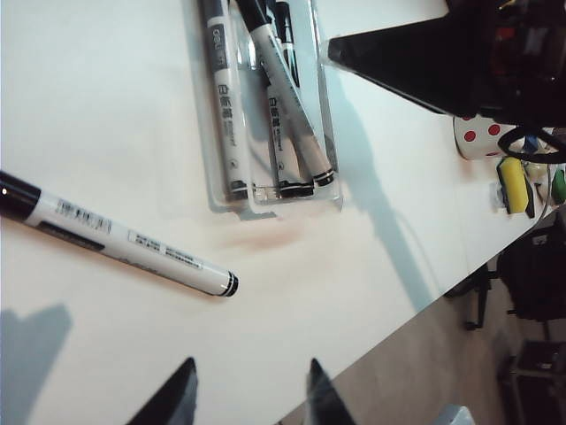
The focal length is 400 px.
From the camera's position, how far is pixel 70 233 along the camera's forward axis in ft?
0.562

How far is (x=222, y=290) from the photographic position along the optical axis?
9.02 inches

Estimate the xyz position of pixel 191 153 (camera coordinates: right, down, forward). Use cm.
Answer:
(-5.8, -3.5, 23.7)

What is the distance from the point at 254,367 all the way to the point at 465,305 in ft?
8.516

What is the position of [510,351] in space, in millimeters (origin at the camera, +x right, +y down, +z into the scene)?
(1700, 1068, 3116)

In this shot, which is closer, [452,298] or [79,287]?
[79,287]

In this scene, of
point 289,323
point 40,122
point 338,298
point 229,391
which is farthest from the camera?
point 338,298

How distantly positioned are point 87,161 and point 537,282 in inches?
103.74

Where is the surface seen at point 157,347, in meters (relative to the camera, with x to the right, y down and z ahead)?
(-0.067, 0.068, 0.204)

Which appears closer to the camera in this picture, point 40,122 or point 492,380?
point 40,122

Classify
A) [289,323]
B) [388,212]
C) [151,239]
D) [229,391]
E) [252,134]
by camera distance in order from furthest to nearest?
[388,212] > [289,323] > [252,134] > [229,391] > [151,239]

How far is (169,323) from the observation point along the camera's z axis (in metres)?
0.211

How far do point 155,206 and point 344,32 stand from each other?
28.6 cm

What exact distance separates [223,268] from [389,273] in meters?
0.222

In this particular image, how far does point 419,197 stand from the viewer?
49.1 cm

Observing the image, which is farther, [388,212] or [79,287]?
[388,212]

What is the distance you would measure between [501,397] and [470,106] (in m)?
3.257

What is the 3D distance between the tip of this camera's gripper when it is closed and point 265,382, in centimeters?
17.7

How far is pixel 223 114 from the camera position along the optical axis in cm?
24.8

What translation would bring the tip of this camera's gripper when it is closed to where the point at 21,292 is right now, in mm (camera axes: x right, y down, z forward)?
(-99, -6, 68)

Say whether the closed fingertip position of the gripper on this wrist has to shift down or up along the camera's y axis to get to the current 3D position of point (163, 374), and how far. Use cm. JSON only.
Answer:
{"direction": "down", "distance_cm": 4.3}

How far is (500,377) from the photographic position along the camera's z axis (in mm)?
2863

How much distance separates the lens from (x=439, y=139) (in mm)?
578

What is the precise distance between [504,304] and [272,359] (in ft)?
11.059

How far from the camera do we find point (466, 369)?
240.2cm

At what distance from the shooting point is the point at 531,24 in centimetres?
17.7

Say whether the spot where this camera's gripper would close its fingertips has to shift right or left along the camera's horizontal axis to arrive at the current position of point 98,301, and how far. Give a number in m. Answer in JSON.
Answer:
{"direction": "left", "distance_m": 0.079}
